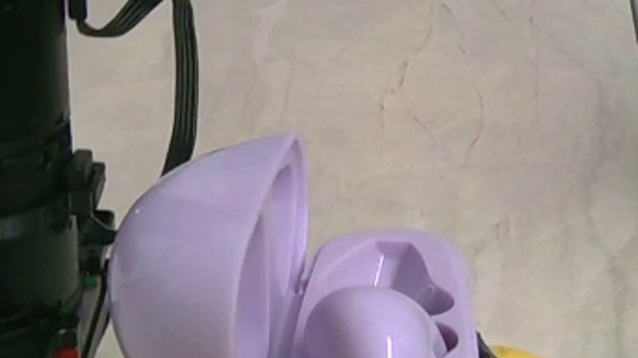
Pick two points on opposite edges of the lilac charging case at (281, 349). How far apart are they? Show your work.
True size: about 3.5 cm
Edges: (123, 349), (475, 349)
Size in the image = 475 - 123 = 352 px
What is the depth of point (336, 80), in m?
0.515
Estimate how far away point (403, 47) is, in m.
0.548
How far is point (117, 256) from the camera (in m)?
0.069
